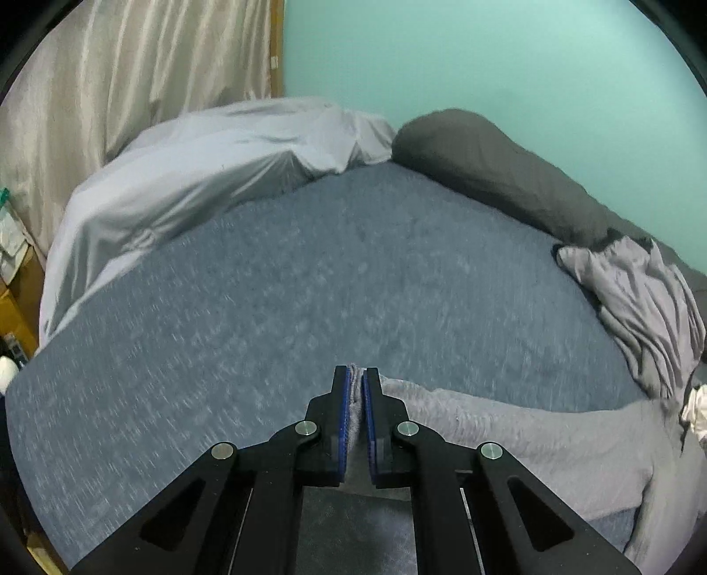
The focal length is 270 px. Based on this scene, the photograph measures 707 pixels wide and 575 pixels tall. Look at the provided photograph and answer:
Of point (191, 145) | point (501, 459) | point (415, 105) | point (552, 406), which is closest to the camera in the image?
point (501, 459)

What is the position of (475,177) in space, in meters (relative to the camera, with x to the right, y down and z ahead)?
(0.355, -0.366, 0.687)

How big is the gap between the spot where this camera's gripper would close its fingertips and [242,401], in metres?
0.155

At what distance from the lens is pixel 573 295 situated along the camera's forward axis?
47.3 centimetres

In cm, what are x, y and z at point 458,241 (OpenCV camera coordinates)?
(21.8, -12.6, 53.3)

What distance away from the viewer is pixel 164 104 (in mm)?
706

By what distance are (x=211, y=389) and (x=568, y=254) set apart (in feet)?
2.567

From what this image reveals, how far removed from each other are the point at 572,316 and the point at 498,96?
0.904m

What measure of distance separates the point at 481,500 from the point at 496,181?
0.825m

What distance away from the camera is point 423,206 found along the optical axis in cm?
62.7

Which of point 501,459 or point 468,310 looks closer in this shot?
point 501,459

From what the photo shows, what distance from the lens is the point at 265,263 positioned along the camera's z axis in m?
0.377

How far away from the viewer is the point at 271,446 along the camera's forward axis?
0.069 m

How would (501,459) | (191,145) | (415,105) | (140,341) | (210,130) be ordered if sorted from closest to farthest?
(501,459), (140,341), (191,145), (210,130), (415,105)

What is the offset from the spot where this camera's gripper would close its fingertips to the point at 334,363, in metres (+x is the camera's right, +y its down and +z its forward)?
(-0.021, 0.031, 0.151)

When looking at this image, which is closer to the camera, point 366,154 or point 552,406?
point 552,406

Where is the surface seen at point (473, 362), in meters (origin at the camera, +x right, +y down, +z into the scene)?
(0.148, 0.076, 0.312)

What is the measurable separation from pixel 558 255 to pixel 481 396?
53.8 cm

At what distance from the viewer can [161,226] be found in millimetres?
349

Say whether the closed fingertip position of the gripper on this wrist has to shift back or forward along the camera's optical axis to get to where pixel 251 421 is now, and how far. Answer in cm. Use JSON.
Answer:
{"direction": "forward", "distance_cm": 8.6}

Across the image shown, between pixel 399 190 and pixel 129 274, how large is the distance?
64.1cm

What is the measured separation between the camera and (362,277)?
0.393 meters

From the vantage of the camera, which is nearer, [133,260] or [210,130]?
[133,260]

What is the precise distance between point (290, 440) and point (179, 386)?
0.714ft

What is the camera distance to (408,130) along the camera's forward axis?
0.737 meters

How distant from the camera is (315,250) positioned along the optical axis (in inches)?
16.58

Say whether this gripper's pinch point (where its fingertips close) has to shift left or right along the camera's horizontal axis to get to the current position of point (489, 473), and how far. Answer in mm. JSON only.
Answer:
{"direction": "right", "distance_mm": 36}
